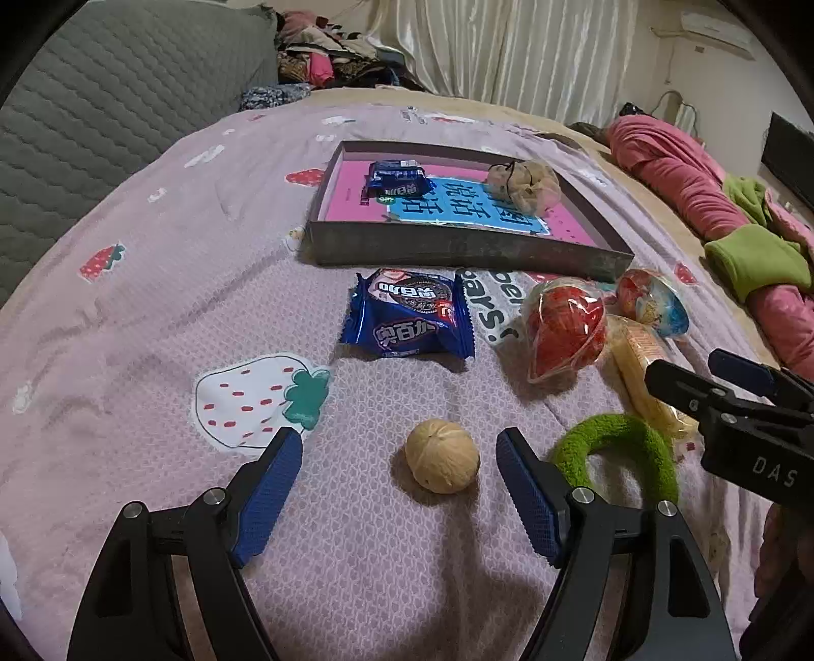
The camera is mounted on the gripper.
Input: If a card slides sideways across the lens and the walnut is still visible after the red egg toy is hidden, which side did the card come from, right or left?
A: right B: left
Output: A
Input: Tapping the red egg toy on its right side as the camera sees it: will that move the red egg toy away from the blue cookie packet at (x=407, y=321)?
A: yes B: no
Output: B
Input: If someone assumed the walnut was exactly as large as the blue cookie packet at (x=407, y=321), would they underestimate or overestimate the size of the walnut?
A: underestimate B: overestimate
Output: B
